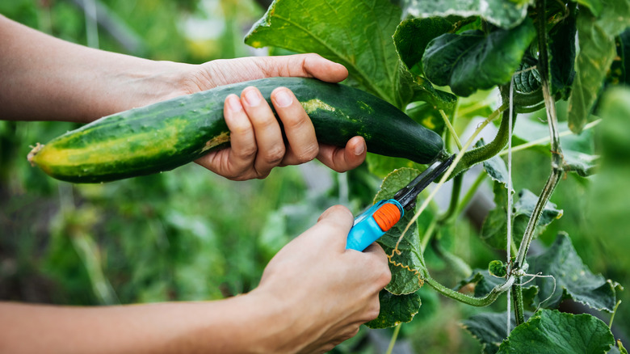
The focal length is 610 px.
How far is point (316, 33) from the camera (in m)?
0.449
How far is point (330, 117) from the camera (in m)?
0.415
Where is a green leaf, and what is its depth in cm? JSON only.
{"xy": [408, 241], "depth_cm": 41.3}
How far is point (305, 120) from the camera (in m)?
0.409
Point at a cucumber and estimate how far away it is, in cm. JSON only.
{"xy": [209, 132], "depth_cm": 39.5}
